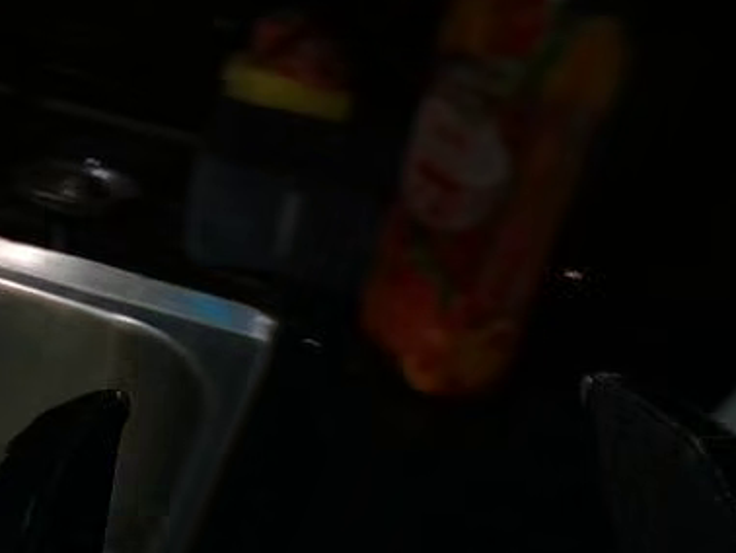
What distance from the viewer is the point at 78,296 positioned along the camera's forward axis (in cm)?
47.2

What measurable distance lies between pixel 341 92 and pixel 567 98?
0.146 metres

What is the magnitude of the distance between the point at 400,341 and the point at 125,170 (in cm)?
25.2

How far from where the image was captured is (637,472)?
9.7cm

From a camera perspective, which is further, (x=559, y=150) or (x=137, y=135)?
(x=137, y=135)

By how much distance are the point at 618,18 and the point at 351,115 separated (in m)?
0.166

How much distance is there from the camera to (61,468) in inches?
3.18

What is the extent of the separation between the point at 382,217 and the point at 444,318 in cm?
10.4

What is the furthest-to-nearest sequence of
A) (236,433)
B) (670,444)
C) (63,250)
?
(63,250) > (236,433) > (670,444)

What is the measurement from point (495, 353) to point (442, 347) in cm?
2.8

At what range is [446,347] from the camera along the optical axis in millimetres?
412

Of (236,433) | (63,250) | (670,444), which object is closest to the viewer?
(670,444)

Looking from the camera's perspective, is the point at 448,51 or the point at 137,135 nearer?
the point at 448,51

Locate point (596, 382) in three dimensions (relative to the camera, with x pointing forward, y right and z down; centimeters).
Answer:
(11.2, 3.1, 1.5)

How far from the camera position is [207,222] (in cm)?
50.1

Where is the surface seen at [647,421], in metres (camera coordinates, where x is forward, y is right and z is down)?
(0.097, 0.033, 0.017)

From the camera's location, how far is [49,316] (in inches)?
18.53

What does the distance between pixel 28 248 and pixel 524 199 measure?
311 millimetres

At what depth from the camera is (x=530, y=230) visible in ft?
1.281

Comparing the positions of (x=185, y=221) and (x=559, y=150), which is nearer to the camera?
(x=559, y=150)

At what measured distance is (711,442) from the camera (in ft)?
0.289

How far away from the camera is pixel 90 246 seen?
1.654 ft

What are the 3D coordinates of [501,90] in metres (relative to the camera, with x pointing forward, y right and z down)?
(0.369, 0.060, -0.085)
